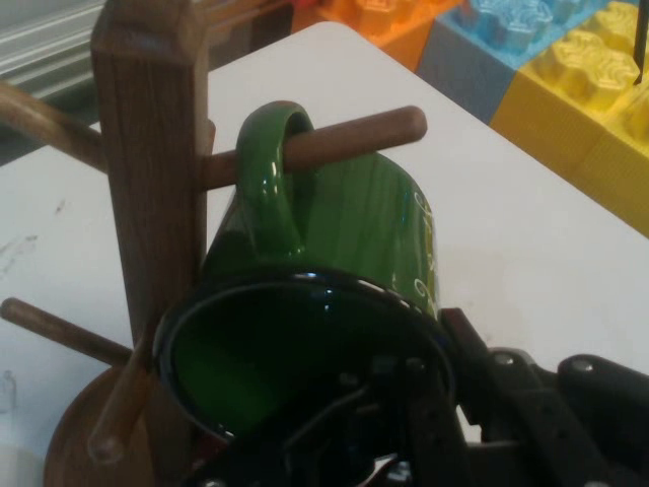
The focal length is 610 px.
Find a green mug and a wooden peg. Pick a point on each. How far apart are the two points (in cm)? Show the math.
Green mug: pixel (318, 284), depth ≈ 14.7 cm
Wooden peg: pixel (16, 311), depth ≈ 23.6 cm
Offset across the image ≈ 11.7 cm
Depth offset = 23.6 - 14.7 = 8.9 cm
Distance = √(offset across the image² + depth offset²) = √(11.7² + 8.9²) = 14.7 cm
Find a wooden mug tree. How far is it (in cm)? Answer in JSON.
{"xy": [152, 147], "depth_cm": 15.8}
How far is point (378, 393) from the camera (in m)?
0.14
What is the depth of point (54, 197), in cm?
48.8
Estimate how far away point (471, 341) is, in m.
0.16
